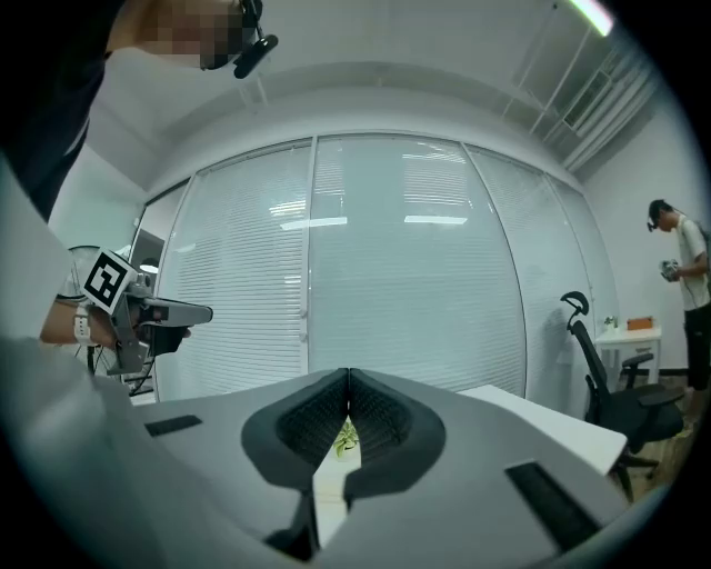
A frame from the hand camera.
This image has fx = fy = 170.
the spot at (420, 236) depth from viewpoint = 760 millimetres
the spot at (263, 193) distance to camera = 839 millimetres
the spot at (206, 220) depth from viewpoint = 822 millimetres
